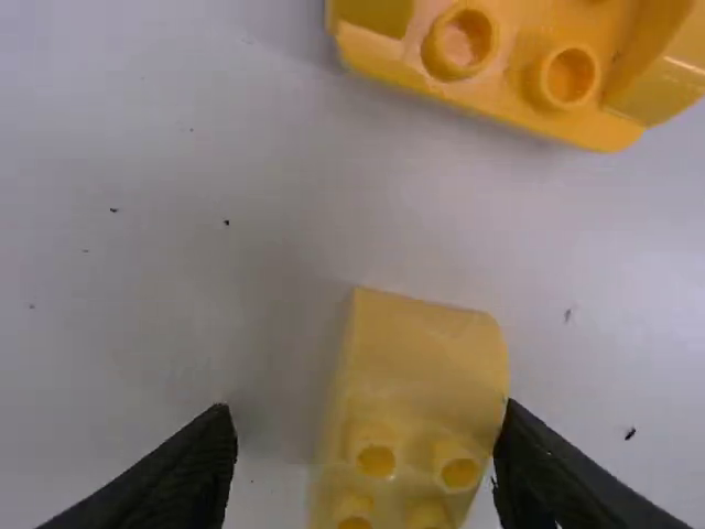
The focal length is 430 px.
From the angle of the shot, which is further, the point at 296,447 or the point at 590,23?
the point at 296,447

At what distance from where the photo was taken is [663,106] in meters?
0.063

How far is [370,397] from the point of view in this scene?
0.073m

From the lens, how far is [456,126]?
8.4cm

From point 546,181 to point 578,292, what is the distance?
27 millimetres

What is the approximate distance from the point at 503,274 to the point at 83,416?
99 mm

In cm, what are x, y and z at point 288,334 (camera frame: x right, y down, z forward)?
(-1.6, 1.4, 9.4)

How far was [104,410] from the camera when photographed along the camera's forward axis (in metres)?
0.095

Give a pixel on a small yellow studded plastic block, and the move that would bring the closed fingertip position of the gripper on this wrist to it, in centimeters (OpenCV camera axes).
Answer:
[418, 374], offset (0.9, -1.6, -2.0)

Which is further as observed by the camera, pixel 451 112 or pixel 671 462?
pixel 671 462

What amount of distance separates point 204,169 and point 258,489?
3.04 inches

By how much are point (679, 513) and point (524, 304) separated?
0.275ft

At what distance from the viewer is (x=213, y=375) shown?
9.5 centimetres

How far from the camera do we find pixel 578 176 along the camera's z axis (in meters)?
0.090

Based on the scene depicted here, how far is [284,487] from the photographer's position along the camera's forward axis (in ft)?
0.347

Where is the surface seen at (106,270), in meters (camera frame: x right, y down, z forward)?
(-0.052, 0.000, 0.086)

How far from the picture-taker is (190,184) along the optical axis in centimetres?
8.3

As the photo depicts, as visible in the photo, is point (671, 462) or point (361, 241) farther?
point (671, 462)
